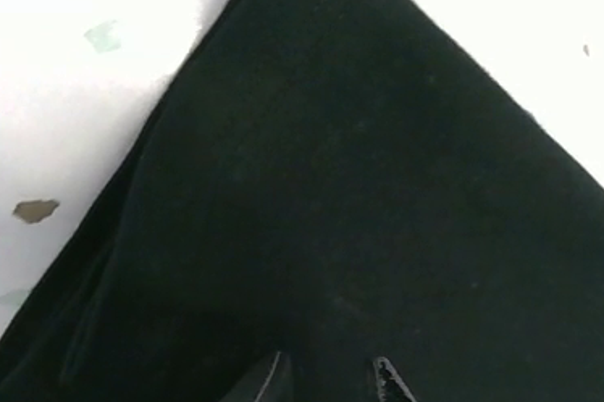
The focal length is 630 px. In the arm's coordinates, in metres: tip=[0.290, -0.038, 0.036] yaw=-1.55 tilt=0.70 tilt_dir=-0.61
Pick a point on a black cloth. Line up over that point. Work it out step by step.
Black cloth: pixel (335, 194)
Where the gripper would land: (283, 325)
Gap right in the picture ≈ 0.016 m
Gap up in the picture ≈ 0.035 m
Picture right, in the arm's axes = (cos(yaw), sin(yaw)) = (cos(-1.55), sin(-1.55)) = (0.021, -1.000)
Picture up, in the arm's axes = (-sin(yaw), cos(yaw)) = (1.000, 0.021)
Move = gap right * picture right + gap up * picture up = 0.016 * (0.021, -1.000) + 0.035 * (1.000, 0.021) = (0.035, -0.015) m
Goal = tip + move = (0.290, -0.038) + (0.035, -0.015) = (0.325, -0.053) m
Length of the move = sqrt(0.035^2 + (-0.015)^2) = 0.038 m
Already lined up (within 0.02 m)? 0.038 >= 0.02, so no
